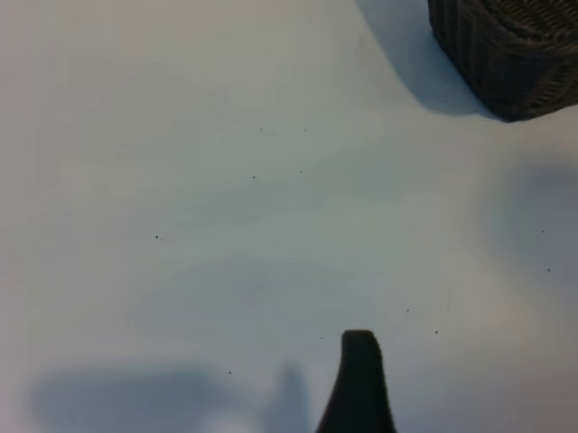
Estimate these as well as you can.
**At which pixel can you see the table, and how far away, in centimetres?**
(227, 199), 37 cm

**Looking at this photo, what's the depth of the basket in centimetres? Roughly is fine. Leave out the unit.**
35

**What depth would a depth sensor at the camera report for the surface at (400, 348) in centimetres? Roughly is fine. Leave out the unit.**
31

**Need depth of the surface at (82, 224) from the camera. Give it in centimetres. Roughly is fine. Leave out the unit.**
35

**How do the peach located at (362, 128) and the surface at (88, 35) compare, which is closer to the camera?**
not in this picture

